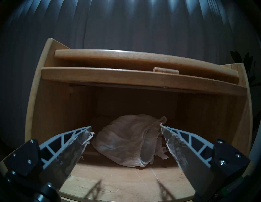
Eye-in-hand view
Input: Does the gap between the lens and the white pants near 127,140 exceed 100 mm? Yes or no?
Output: Yes
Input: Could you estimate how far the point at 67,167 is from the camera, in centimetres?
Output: About 6.5 cm.
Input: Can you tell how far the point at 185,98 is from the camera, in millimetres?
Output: 394 mm.
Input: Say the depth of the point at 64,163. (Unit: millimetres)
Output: Roughly 62 mm from the viewpoint.
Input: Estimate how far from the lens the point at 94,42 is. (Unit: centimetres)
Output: About 91.7 cm from the camera.
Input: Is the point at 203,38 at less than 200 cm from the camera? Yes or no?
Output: Yes
